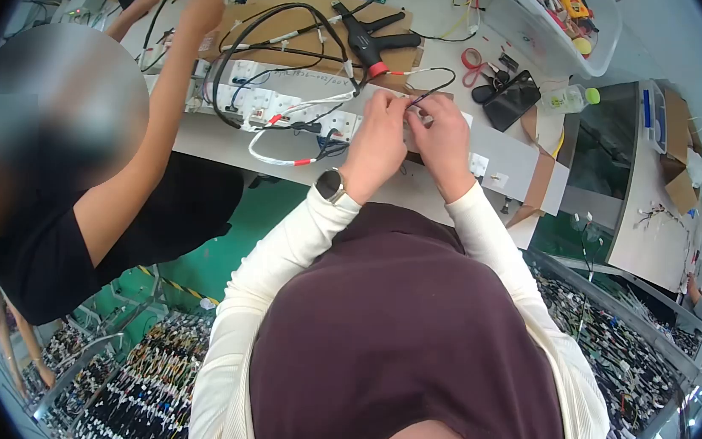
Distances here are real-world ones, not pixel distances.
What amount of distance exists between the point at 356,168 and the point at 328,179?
0.04 m

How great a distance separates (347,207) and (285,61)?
1.145ft

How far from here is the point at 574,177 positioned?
1301mm

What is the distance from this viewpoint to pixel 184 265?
4.947 feet

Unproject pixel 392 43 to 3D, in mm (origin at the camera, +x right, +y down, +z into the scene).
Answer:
(78, -344, 420)

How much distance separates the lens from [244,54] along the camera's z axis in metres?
0.40

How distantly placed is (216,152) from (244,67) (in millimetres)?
224

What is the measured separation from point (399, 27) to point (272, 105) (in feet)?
1.00

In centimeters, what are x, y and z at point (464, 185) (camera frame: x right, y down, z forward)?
(14.9, -4.4, 32.0)

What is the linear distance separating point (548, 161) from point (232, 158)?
666 mm

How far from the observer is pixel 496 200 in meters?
0.48

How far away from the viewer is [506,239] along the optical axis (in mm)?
339

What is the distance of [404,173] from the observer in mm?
492

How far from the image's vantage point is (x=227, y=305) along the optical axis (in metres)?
0.30

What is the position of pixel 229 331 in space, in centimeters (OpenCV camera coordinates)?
(-14.1, 13.0, 26.0)

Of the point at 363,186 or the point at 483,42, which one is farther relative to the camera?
the point at 483,42

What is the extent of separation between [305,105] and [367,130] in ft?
0.36

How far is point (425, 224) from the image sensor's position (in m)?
0.45

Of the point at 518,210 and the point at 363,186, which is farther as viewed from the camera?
the point at 518,210

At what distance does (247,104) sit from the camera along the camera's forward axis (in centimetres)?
37.3
